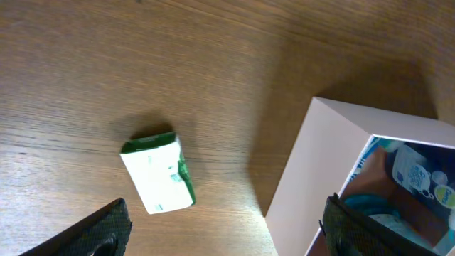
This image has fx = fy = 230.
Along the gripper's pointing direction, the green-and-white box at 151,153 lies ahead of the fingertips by 12.3 cm.
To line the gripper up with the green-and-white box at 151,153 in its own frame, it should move 7.5 cm left and 5.1 cm down.
